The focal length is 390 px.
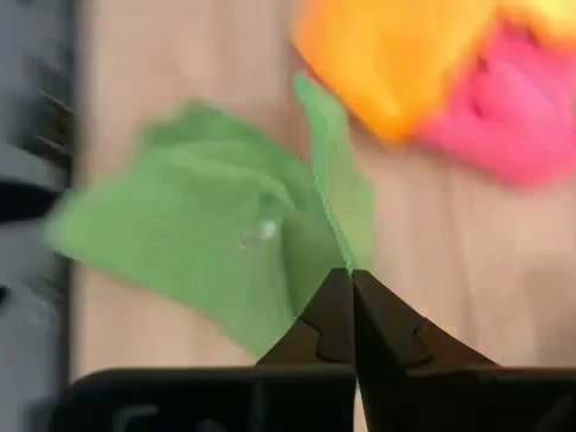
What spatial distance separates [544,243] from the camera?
0.30 metres

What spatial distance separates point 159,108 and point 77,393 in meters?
0.38

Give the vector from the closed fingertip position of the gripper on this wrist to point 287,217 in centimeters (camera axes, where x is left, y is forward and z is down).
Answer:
(1.9, 23.0, -1.7)

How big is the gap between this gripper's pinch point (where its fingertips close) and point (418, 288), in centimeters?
22.4

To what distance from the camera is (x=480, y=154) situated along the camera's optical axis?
0.30m

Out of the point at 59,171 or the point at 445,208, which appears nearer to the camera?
the point at 445,208

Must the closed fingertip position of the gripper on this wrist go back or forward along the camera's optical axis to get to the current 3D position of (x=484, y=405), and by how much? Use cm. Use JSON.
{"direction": "back", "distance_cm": 7.0}

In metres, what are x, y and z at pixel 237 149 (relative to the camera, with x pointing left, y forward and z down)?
(0.045, 0.360, -0.061)

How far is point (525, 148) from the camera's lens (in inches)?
11.61

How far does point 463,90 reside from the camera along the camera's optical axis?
0.32 metres

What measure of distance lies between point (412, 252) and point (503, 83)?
160 millimetres

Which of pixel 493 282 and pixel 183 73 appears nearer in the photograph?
pixel 493 282

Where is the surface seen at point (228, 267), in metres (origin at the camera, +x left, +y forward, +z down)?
(0.050, 0.340, 0.044)

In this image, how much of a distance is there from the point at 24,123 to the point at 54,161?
0.04 meters

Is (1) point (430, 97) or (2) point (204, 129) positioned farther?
(2) point (204, 129)

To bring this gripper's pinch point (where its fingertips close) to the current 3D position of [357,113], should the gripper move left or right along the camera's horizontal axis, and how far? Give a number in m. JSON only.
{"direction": "right", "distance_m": 0.038}

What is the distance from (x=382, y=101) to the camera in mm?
306

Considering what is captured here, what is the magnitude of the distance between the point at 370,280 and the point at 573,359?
291mm

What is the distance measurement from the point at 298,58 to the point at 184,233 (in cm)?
19.4

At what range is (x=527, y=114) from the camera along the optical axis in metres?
0.30

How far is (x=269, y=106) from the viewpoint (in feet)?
1.20

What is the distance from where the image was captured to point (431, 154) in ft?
1.09

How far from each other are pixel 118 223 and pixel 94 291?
0.203 feet

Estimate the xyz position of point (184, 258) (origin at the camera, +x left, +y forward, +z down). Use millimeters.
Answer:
(90, 348, 37)

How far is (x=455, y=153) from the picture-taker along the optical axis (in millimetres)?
317
